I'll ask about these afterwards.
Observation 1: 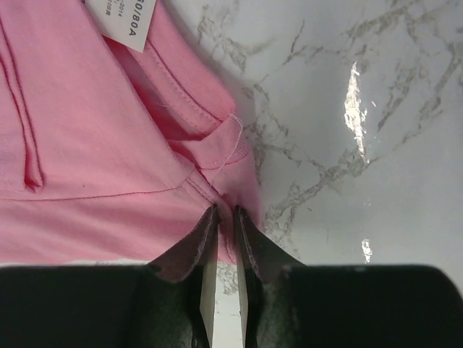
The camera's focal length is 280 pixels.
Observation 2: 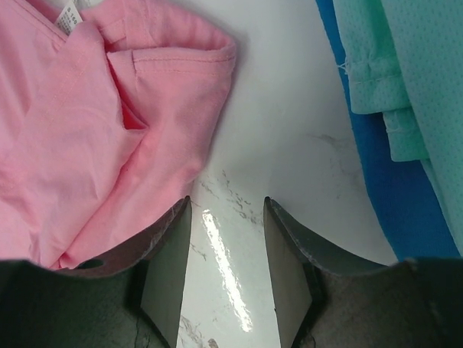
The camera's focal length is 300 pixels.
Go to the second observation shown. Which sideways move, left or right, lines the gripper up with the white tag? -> Left
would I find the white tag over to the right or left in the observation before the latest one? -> Left
